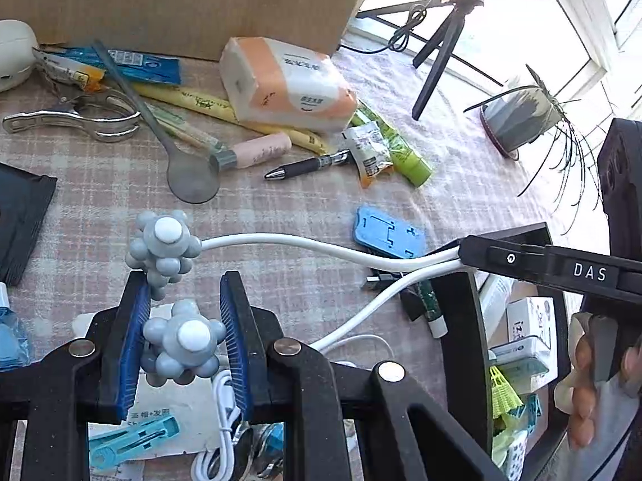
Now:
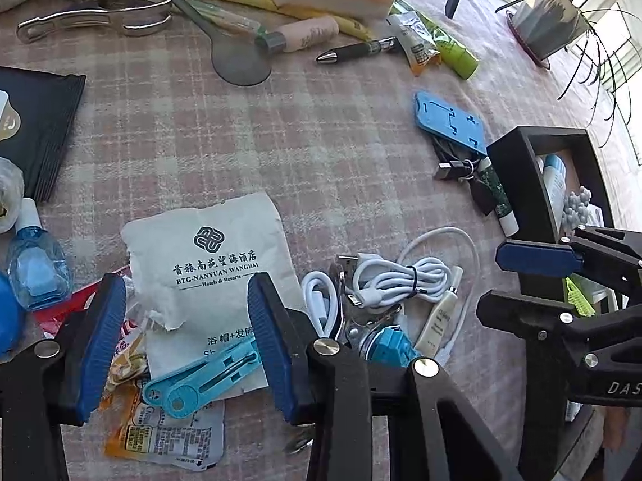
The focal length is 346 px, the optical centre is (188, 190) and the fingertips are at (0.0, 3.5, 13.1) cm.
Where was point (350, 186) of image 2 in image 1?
[275, 296]
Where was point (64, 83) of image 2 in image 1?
[38, 183]
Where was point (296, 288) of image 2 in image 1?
[208, 384]
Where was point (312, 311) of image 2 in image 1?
[219, 403]
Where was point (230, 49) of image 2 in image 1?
[184, 166]
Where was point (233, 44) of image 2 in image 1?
[189, 160]
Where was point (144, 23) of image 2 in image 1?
[113, 132]
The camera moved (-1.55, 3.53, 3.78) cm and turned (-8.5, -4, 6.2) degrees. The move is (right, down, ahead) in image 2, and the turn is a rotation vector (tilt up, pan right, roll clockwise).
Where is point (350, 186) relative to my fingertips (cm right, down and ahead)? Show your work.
In image 1: (275, 296)
Lens distortion: too large to triangulate
Depth by eye ≈ 19.4 cm
Right of the camera ≈ 9.9 cm
Down from the camera ≈ -0.3 cm
From the fingertips = (right, down, depth) - fingertips = (9.9, -0.3, 19.4) - (0.0, 3.5, 13.1) = (9.9, -3.8, 6.3) cm
Would closing now pinch that exact spot? no
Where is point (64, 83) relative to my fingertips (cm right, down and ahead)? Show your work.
In image 1: (38, 183)
Lens distortion: too large to triangulate
Depth by eye ≈ 18.6 cm
Right of the camera ≈ -7.2 cm
Down from the camera ≈ -6.3 cm
From the fingertips = (right, down, depth) - fingertips = (-7.2, -6.3, 18.6) - (0.0, 3.5, 13.1) = (-7.2, -9.8, 5.5) cm
Would closing now pinch that exact spot? no
